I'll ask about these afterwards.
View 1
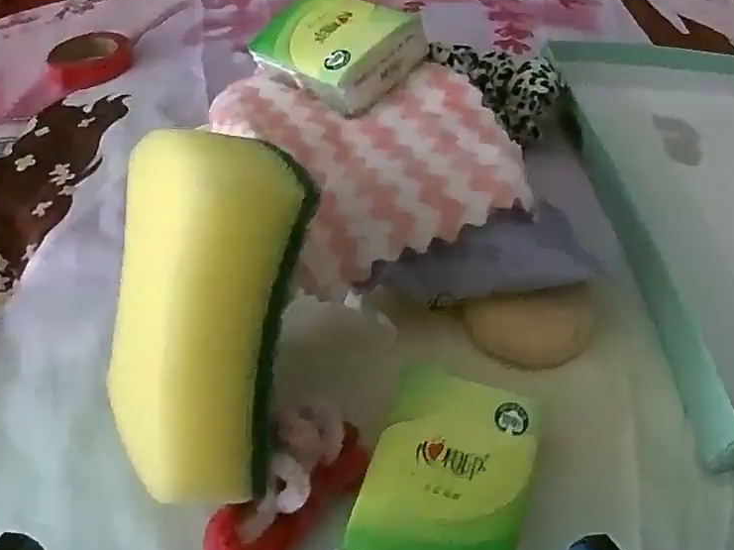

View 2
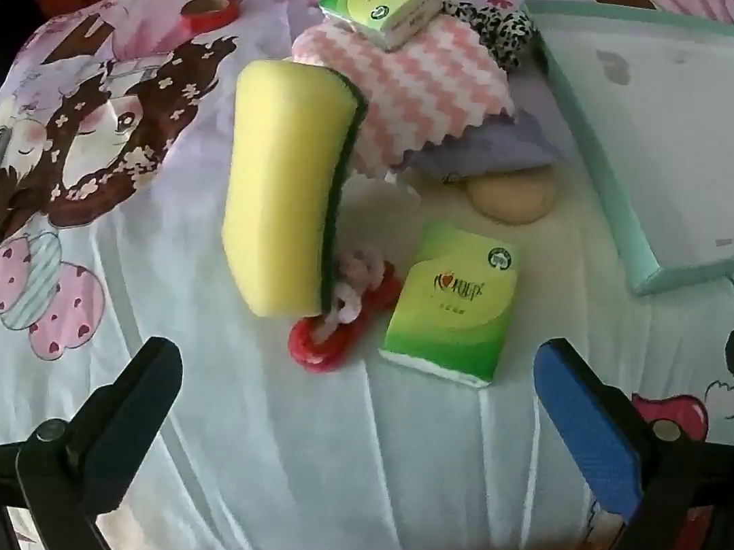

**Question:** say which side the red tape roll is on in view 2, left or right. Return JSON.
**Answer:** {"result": "left"}

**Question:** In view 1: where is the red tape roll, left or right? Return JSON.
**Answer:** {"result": "left"}

